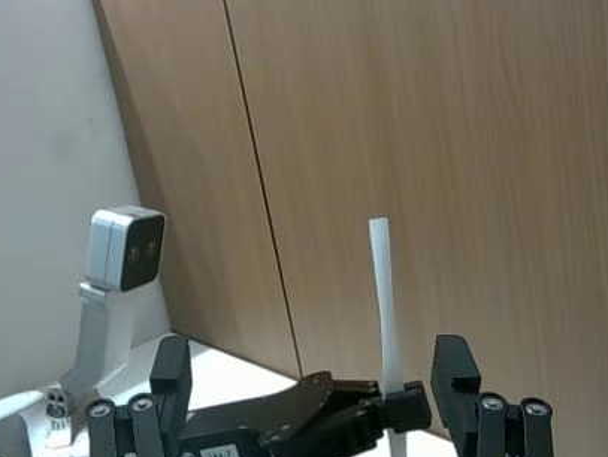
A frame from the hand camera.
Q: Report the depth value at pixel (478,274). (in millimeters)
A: 503
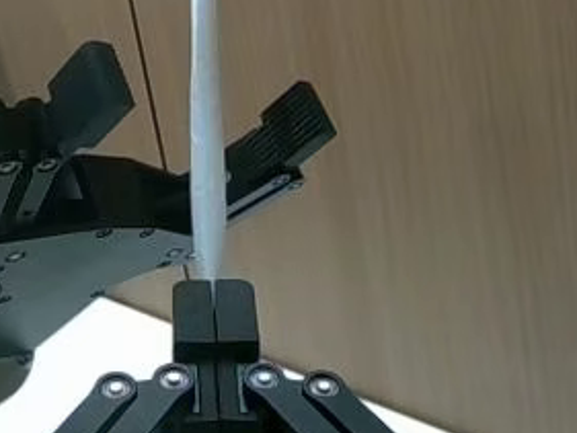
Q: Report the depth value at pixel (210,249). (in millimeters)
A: 188
